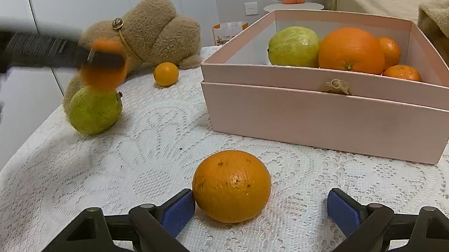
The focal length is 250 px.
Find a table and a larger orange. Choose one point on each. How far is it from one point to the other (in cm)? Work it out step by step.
Table: pixel (108, 163), depth ≈ 20.8 cm
Larger orange: pixel (231, 186), depth ≈ 12.1 cm
Difference in the image plane ≈ 13.5 cm
Depth difference = 20.8 − 12.1 = 8.7 cm
Straight-line distance = √(difference in the image plane² + depth difference²) = √(13.5² + 8.7²) = 16.1 cm
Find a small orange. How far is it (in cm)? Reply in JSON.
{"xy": [166, 73], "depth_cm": 30.5}
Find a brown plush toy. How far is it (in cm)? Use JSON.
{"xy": [148, 26], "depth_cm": 30.2}
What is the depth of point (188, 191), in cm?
12.8
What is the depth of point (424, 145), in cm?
15.7
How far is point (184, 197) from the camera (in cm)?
12.0
